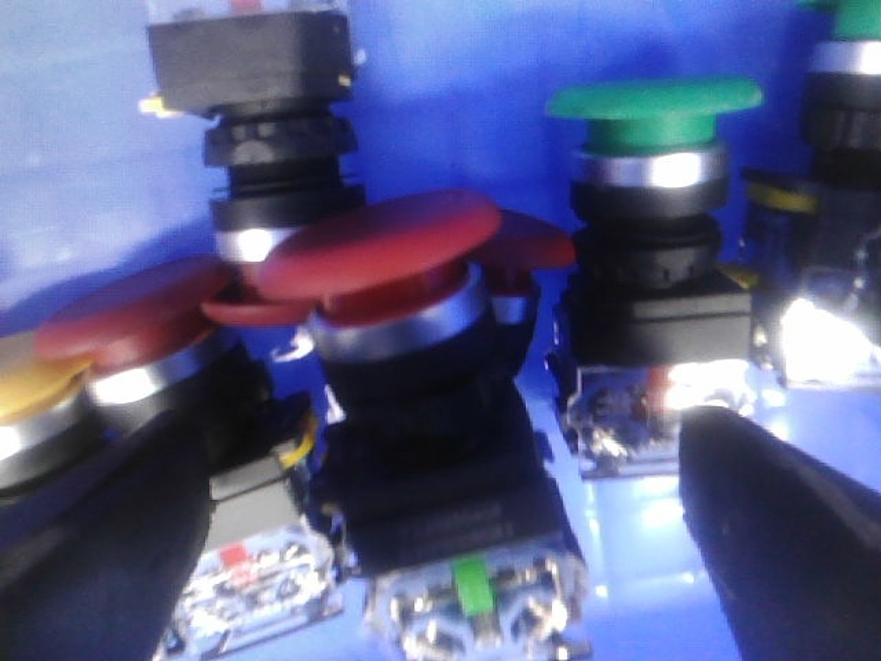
<question>you're the gripper. is the dark red button seen at (379, 248) less than 100mm from your fingertips?
1: No
2: Yes</question>
<answer>2</answer>
<question>gripper has to go left to reach the black switch block seen at (249, 62)?
1: No
2: Yes</question>
<answer>2</answer>
<question>To center the gripper's aim on the black switch block seen at (249, 62), which vertical direction in the camera picture?
1: down
2: up</question>
<answer>2</answer>
<question>Depth estimate for the black switch block seen at (249, 62), please.
1: 12mm
2: 115mm
3: 55mm
4: 26mm</question>
<answer>2</answer>
